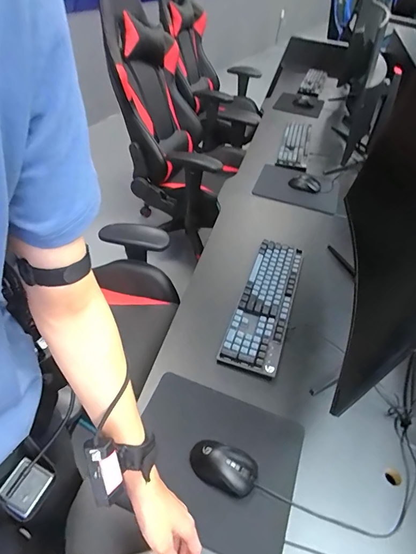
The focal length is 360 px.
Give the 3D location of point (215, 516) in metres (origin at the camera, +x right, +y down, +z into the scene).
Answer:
(0.013, 0.392, 0.590)

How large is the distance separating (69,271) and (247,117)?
1873 millimetres

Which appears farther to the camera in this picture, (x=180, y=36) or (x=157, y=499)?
(x=180, y=36)

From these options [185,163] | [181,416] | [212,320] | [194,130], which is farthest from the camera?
[194,130]

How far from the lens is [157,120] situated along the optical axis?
68.16 inches

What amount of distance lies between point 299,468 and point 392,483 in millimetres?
168

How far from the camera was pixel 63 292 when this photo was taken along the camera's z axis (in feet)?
1.211

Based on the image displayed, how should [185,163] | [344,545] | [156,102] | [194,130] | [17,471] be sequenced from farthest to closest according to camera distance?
[194,130]
[156,102]
[185,163]
[344,545]
[17,471]

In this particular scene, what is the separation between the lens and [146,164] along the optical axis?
1.669 metres

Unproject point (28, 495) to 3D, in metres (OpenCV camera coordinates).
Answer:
(-0.218, 0.266, 0.438)

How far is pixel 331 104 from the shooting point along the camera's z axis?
6.757 ft

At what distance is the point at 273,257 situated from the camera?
1014 millimetres

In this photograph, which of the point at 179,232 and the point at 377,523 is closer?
the point at 377,523

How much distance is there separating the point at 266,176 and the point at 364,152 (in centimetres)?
46.2

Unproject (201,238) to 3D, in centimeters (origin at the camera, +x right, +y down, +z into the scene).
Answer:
(-3.6, -22.3, 209.3)

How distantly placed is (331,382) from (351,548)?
28.2cm

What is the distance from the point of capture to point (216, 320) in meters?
1.233

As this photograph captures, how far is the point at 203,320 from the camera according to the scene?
1240 mm

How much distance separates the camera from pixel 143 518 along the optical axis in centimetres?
45.5

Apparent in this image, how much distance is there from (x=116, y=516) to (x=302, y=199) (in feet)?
3.573

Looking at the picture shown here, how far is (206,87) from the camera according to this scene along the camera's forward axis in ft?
7.571

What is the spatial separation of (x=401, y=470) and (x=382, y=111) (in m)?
1.415

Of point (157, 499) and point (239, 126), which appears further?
point (239, 126)
